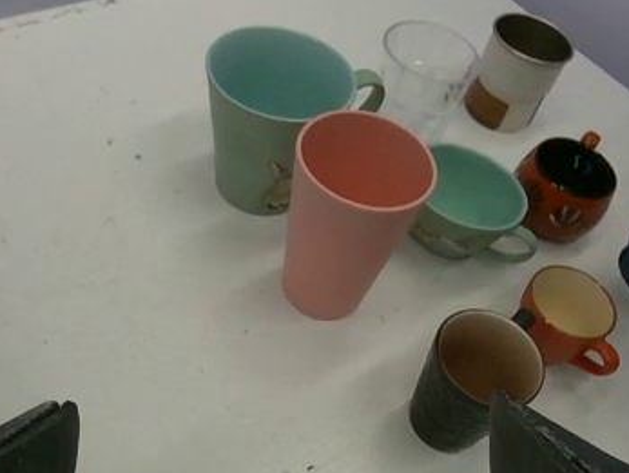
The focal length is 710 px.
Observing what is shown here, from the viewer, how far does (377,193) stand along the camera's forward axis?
1.552ft

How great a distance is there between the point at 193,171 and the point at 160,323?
150 millimetres

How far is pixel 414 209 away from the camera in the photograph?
410 mm

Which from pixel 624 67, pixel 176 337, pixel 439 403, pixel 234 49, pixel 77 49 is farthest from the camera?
pixel 624 67

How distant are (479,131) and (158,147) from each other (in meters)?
0.305

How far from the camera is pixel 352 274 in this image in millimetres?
455

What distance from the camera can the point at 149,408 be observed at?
1.405ft

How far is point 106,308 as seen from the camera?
47.0 centimetres

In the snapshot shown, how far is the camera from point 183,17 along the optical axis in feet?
2.331

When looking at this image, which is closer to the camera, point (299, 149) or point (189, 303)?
point (299, 149)

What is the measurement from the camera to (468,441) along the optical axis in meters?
0.432

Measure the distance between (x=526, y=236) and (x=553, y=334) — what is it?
8.8 cm

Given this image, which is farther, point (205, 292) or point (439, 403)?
point (205, 292)

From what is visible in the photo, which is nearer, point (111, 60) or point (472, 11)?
point (111, 60)

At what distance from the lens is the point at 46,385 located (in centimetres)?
42.4

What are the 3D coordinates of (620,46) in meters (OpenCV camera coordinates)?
(0.356, -0.219, 0.849)

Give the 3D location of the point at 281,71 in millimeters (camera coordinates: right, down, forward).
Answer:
(-25, -122, 547)

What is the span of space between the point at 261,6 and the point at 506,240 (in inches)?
14.00

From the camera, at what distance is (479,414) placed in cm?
39.3

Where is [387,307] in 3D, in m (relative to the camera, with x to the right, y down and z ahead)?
(0.053, 0.053, 0.520)

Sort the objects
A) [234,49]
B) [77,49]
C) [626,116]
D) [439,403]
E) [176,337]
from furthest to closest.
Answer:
[626,116], [77,49], [234,49], [176,337], [439,403]

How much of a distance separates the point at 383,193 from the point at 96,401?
0.225 meters

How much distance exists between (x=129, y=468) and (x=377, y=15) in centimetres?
56.4
